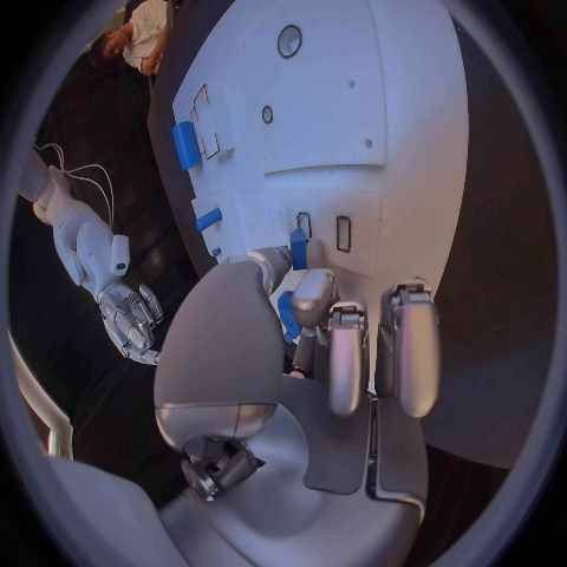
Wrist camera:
**Which has more distance from the camera: the surface at x=259, y=176 or the surface at x=410, y=155?
a: the surface at x=410, y=155 b: the surface at x=259, y=176**
b: the surface at x=259, y=176

**I'm trying to figure out how much farther back the surface at x=253, y=142 is than the surface at x=383, y=149. Any idea?
a: 63mm b: 30mm c: 21mm d: 44mm**
a: 63mm

**Tell me how far into the scene the surface at x=414, y=208 sits, measured from the camera.
a: 133mm b: 81mm**
b: 81mm

**Judging from the image, how far is the surface at x=259, y=176 from the surface at x=418, y=269?
a: 104mm b: 67mm c: 162mm**
c: 162mm

